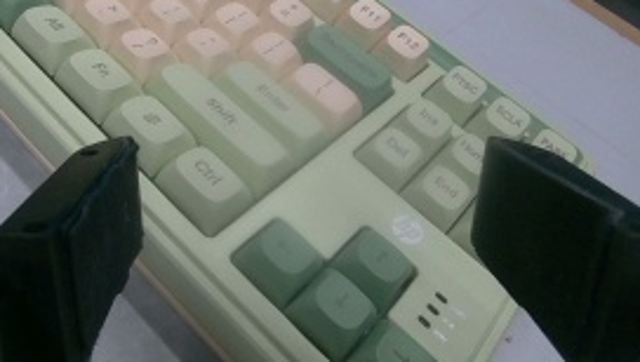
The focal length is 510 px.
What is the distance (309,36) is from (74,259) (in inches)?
5.43

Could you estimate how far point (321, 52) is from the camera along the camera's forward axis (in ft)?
0.595

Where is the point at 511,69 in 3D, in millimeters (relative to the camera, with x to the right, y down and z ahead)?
(108, -64, 299)

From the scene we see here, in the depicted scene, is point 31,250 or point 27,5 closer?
point 31,250

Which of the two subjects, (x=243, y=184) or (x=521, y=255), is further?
(x=243, y=184)

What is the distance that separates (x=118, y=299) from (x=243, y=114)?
6.4 centimetres

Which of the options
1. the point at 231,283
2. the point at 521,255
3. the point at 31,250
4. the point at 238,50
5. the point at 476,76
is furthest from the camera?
the point at 476,76

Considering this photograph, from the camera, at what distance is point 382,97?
0.185 metres

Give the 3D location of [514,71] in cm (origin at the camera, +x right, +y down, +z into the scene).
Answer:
(10.8, -6.2, 29.7)

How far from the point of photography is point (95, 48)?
0.153m

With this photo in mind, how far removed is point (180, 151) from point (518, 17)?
0.284 metres

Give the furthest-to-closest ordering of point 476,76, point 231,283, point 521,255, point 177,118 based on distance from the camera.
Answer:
point 476,76, point 177,118, point 231,283, point 521,255

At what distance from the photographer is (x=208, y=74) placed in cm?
16.3

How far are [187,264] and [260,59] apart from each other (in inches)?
3.10

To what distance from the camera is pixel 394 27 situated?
219 millimetres

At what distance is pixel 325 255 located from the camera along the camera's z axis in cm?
14.3

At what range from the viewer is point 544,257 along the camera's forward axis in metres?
0.085

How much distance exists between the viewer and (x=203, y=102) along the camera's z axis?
15.0cm

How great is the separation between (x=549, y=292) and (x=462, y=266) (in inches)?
2.89

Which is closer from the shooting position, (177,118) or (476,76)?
(177,118)

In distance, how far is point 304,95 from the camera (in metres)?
0.170

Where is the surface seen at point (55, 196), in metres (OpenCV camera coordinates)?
(-0.038, 0.002, 0.070)

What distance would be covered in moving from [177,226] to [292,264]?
0.032 metres
